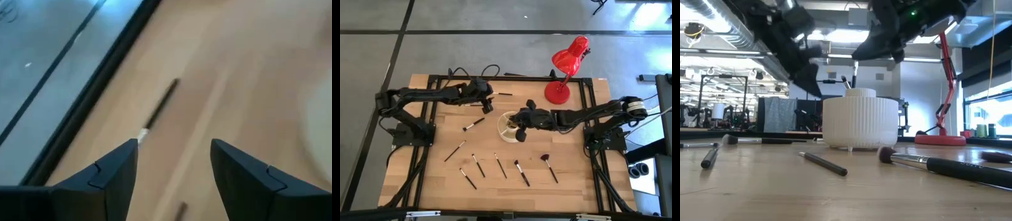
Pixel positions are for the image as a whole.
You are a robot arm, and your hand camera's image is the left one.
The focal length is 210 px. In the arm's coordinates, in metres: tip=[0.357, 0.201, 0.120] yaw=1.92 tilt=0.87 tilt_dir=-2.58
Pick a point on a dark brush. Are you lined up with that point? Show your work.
Dark brush: pixel (162, 103)
Going straight down, the gripper lands at: (195, 186)
Offset right in the picture ≈ -0.033 m
Offset up in the picture ≈ 0.105 m
Picture right, in the arm's axes = (cos(yaw), sin(yaw)) = (cos(1.92), sin(1.92)) = (-0.342, 0.940)
Picture up, in the arm's axes = (-sin(yaw), cos(yaw)) = (-0.940, -0.342)
Move = offset right · picture right + offset up · picture up = -0.033 · (-0.342, 0.940) + 0.105 · (-0.940, -0.342) = (-0.087, -0.067) m
Target = tip + move = (0.357, 0.201) + (-0.087, -0.067) = (0.270, 0.134) m
Length of the move = √((-0.087)² + (-0.067)²) = 0.110 m
Lined up (within 0.02 m)? 0.110 ≥ 0.02, so no
